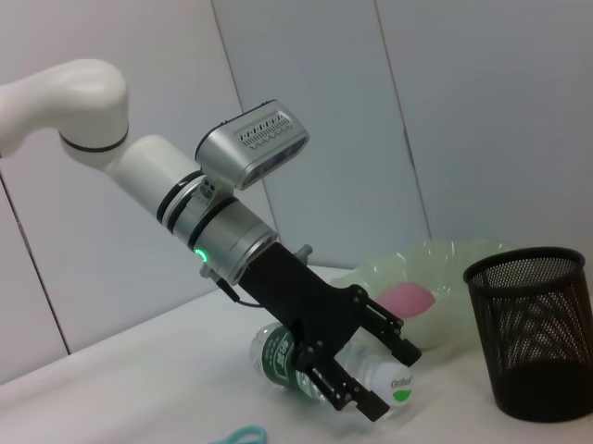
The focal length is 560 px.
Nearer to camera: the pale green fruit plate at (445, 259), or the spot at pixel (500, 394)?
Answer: The spot at pixel (500, 394) is the nearer one.
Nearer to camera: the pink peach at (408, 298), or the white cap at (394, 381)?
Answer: The white cap is the nearer one.
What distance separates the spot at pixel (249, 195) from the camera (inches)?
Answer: The spot at pixel (249, 195) sits about 40.5 in away.
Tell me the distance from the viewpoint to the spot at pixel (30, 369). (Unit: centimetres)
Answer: The spot at pixel (30, 369) sits about 81.9 cm away.
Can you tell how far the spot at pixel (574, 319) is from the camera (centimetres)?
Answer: Close to 37.8 cm.
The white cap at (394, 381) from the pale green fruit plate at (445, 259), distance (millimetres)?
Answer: About 269 mm.
